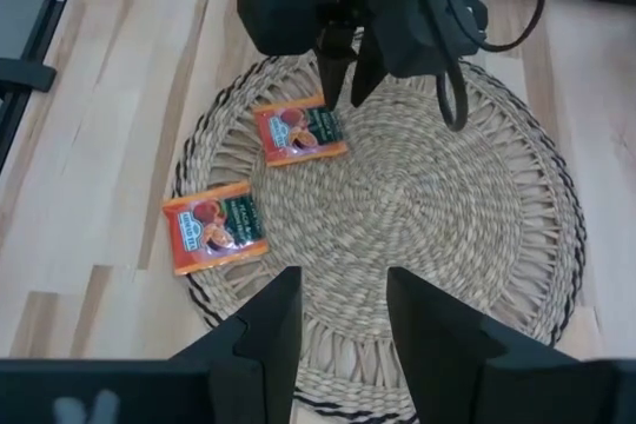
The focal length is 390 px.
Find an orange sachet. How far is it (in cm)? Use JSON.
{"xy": [214, 222], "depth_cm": 31.7}
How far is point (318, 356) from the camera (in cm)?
29.5
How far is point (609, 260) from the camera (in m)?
0.353
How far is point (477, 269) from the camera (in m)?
0.331
